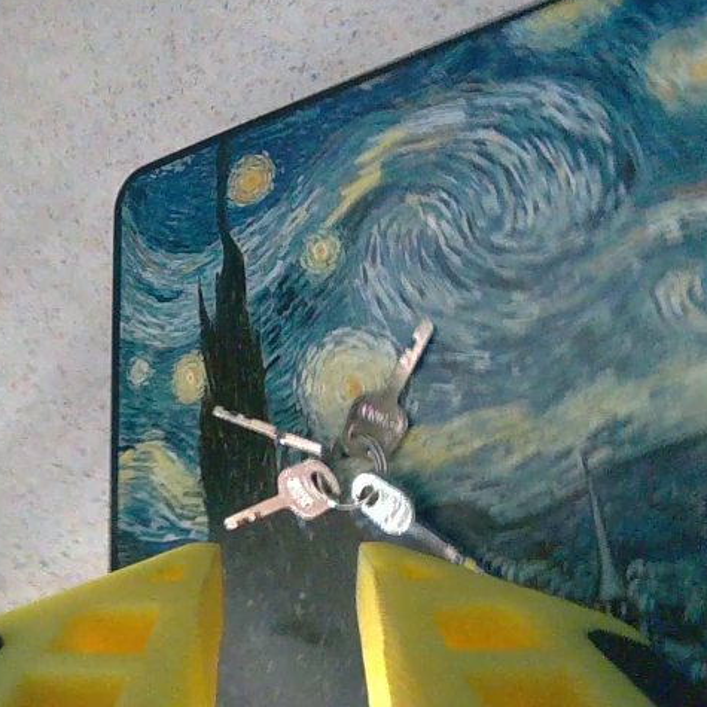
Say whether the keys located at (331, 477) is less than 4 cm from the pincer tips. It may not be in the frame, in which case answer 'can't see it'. nope
